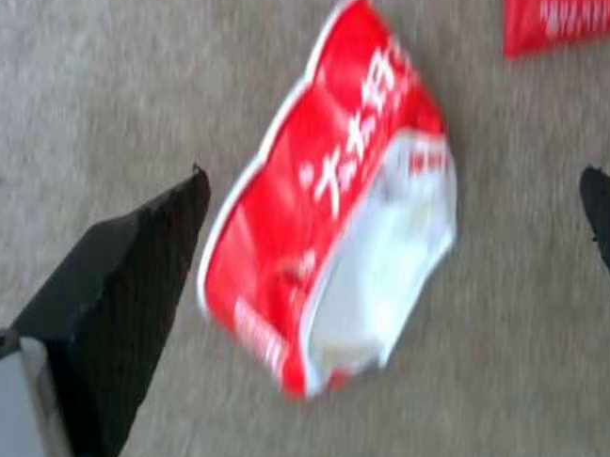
When the spot at (559,447) and the spot at (256,149) are compared by distance to the camera, the closer is the spot at (559,447).
Going straight from the spot at (512,430) to the spot at (501,196) covers 93 mm.
The distance between the lens and the spot at (232,147) is 298 mm.
The vector from the spot at (479,181) to the spot at (232,147) has a length of 154 mm.
The camera sees the spot at (501,196) at a depth of 237 mm.
